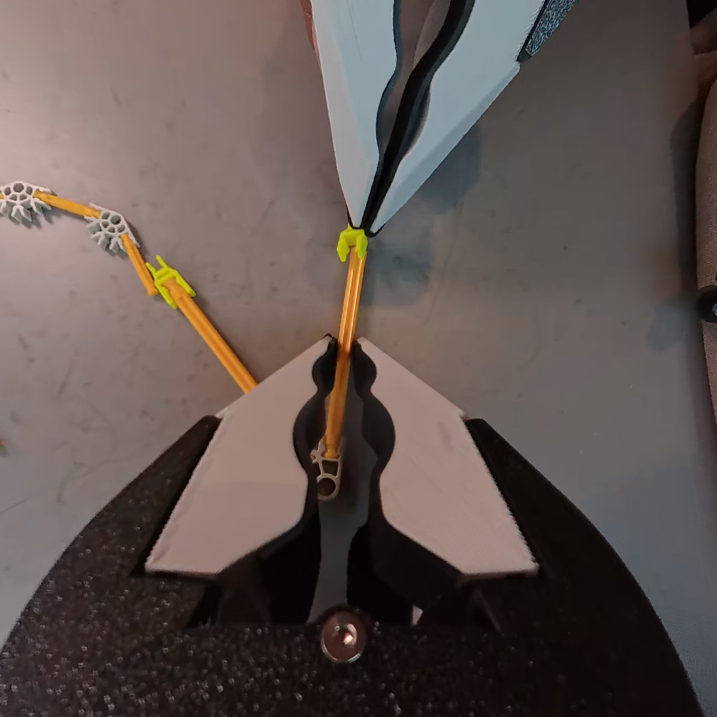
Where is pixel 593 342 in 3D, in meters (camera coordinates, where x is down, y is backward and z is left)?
(-0.005, -0.166, -0.096)

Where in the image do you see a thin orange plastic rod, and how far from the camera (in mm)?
(350, 301), 154 mm

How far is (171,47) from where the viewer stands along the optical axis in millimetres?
177

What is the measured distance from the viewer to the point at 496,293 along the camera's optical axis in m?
0.167

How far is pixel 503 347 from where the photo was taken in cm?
16.2

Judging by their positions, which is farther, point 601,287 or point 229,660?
point 601,287

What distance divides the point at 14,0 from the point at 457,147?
19.6 centimetres

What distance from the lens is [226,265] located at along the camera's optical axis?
0.522 ft

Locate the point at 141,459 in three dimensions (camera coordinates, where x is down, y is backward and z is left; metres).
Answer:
(0.037, -0.140, 0.079)

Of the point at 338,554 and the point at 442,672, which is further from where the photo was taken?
the point at 338,554

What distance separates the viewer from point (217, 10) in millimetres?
182

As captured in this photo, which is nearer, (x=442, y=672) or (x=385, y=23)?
(x=442, y=672)

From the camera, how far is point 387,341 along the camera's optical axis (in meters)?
0.158

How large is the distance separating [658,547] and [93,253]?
24.5 centimetres

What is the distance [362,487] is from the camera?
146 mm

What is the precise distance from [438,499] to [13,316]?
0.547ft

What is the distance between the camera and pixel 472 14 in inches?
4.42

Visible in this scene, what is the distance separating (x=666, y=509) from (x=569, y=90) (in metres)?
0.185
